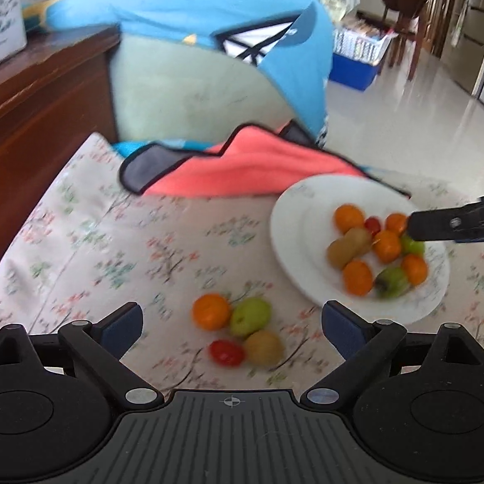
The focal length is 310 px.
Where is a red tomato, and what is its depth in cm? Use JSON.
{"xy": [228, 352], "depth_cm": 21.5}
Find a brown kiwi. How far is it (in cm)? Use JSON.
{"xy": [263, 346], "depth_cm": 21.2}
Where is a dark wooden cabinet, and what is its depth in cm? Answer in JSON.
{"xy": [3, 160], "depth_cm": 22.5}
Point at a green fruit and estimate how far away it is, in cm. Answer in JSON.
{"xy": [250, 316], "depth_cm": 22.8}
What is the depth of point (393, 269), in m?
0.256
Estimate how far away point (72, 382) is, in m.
0.060
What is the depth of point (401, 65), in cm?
219.1
